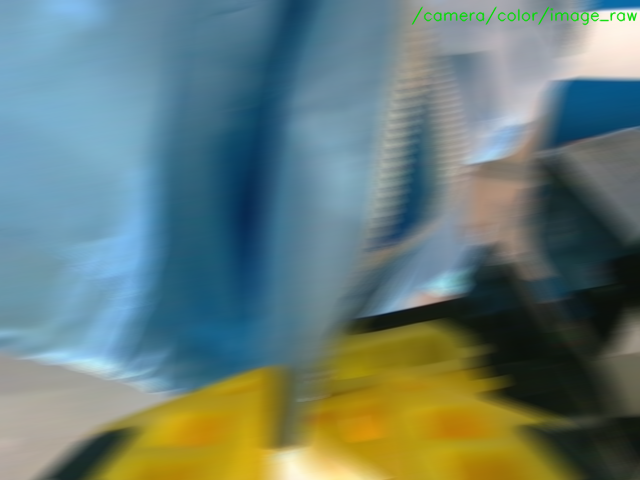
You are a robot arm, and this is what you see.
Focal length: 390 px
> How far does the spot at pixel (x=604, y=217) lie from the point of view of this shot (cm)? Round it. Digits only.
9
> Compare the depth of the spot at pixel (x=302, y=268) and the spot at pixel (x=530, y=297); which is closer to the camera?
spot at pixel (x=302, y=268)
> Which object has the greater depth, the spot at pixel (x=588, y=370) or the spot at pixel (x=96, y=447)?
spot at pixel (x=588, y=370)
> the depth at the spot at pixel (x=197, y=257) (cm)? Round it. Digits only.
15
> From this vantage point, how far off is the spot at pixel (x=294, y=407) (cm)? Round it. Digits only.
10
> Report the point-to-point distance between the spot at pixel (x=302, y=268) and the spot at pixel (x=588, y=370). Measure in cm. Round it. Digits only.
9
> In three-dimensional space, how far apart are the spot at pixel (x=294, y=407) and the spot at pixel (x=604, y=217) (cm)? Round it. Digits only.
9
